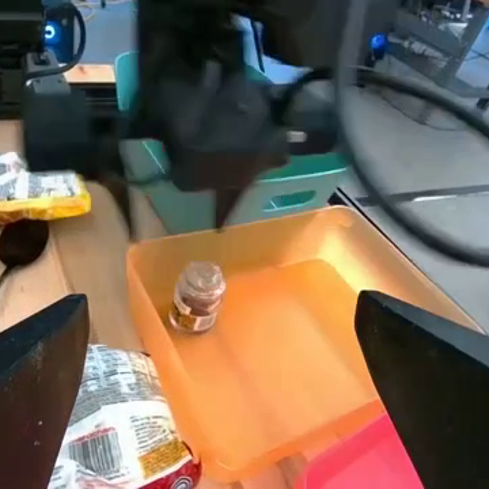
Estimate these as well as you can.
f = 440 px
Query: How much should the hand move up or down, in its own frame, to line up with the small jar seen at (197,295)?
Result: 10.9 cm down.
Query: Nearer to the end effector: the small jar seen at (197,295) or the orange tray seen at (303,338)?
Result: The small jar.
